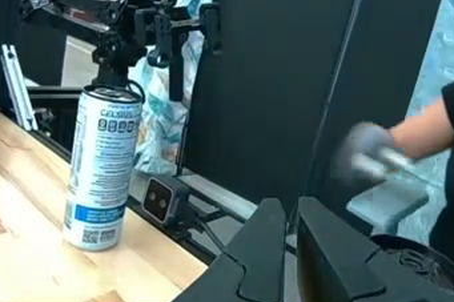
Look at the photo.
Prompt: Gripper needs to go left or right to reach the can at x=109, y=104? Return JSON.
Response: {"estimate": "left"}

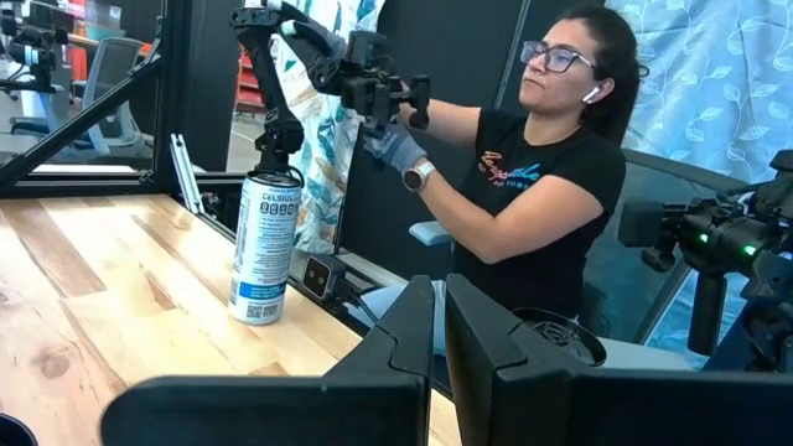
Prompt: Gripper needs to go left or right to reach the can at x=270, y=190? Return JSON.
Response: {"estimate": "left"}

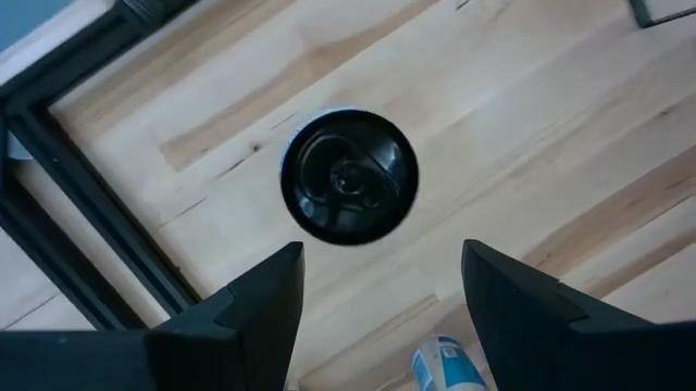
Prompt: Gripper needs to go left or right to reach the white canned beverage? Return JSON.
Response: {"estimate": "right"}

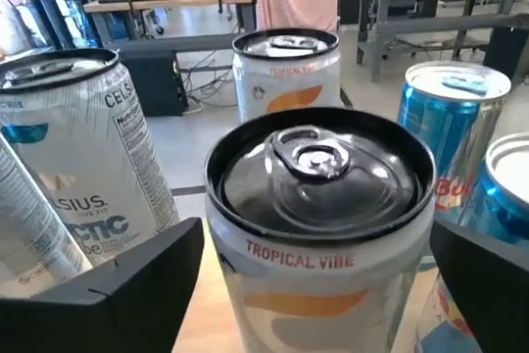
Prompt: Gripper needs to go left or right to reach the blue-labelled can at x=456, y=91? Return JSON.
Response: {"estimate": "right"}

